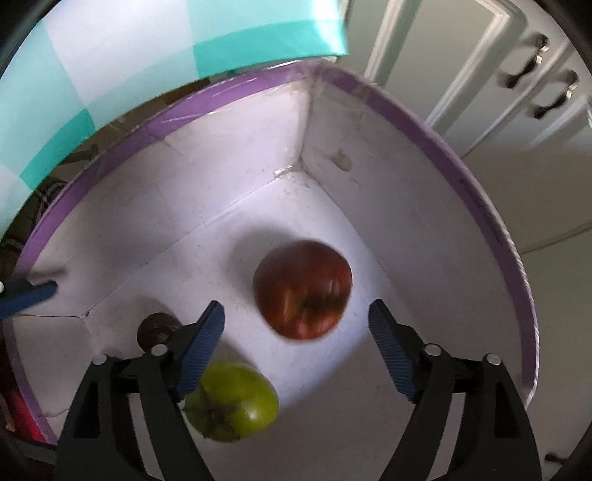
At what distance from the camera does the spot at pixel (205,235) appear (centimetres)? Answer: 17.9 centimetres
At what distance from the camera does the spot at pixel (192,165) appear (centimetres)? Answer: 11.8 centimetres
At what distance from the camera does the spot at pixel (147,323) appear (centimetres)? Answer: 13.6 centimetres
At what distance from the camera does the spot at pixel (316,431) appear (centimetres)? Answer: 15.0 centimetres
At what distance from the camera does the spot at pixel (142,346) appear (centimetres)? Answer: 13.2 centimetres
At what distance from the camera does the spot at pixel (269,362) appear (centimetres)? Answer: 16.2 centimetres
